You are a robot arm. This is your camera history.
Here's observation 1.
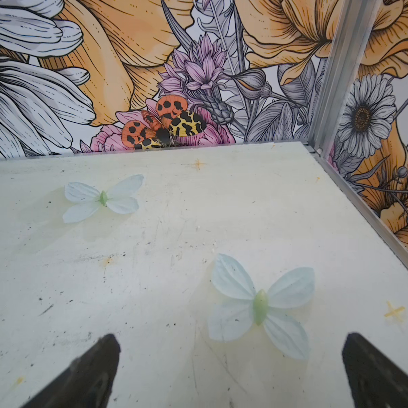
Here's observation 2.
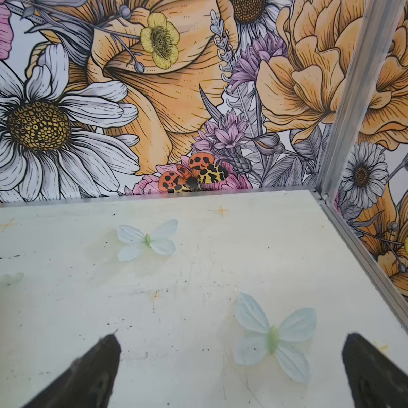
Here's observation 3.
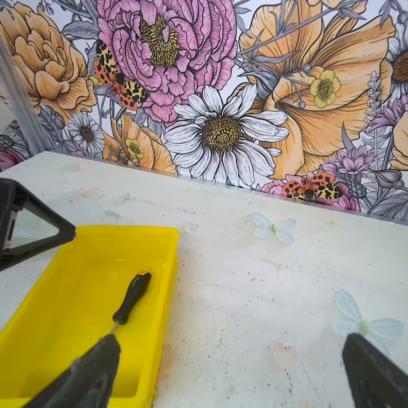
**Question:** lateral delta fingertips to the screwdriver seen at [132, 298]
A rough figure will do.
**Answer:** Roughly 15 cm left for the screwdriver seen at [132, 298].

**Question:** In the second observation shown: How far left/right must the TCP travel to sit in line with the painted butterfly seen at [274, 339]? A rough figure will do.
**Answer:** That's 5 cm right.

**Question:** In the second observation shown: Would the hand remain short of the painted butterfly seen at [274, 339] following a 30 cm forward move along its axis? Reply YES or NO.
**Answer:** NO

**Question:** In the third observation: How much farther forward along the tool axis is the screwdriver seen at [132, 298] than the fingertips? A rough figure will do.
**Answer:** That'd be 20 cm.

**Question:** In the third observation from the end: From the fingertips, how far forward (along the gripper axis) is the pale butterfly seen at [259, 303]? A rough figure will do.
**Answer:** About 9 cm, forward only.

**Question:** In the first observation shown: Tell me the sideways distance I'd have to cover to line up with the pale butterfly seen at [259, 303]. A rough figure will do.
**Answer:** 3 cm right, roughly.

